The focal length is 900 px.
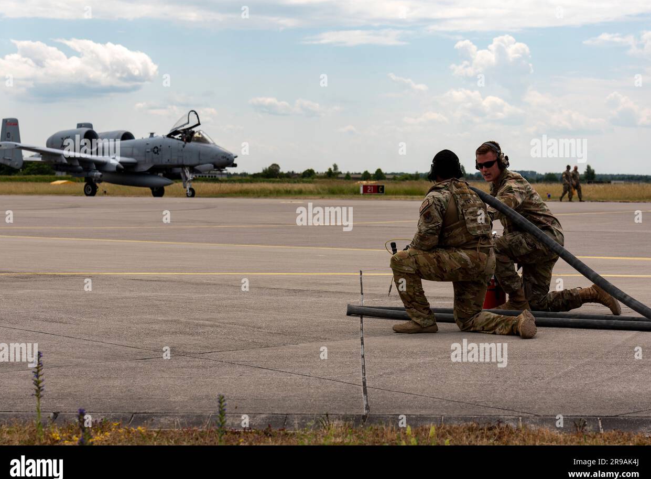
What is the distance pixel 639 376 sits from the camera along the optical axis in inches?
261

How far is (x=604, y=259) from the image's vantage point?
1590 centimetres

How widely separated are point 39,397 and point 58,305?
216 inches

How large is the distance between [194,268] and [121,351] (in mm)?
6958

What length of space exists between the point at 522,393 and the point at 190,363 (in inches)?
104

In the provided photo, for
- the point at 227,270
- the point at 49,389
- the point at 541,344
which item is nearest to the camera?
the point at 49,389

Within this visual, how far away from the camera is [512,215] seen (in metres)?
8.62

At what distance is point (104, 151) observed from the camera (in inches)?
2073

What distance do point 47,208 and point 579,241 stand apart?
78.2 ft

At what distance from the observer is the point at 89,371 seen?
6.82 meters

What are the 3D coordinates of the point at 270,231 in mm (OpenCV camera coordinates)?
(-1441, -198, 23327)

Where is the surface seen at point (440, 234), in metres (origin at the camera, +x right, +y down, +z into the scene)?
(1.09, -0.05, 8.49)

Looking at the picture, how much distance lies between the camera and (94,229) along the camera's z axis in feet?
79.0

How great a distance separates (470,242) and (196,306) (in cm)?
354

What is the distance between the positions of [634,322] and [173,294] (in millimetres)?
5598

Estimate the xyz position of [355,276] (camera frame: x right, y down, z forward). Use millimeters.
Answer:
(446, 556, 13476)

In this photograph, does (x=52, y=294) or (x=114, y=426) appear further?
(x=52, y=294)

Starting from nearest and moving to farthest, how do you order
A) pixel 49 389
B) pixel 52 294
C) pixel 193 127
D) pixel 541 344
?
pixel 49 389, pixel 541 344, pixel 52 294, pixel 193 127

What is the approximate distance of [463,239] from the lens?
27.5ft

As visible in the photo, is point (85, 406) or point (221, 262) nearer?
point (85, 406)

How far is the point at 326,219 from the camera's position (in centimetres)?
2966

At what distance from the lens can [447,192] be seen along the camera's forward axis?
8299 millimetres

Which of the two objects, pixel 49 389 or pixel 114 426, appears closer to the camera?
pixel 114 426
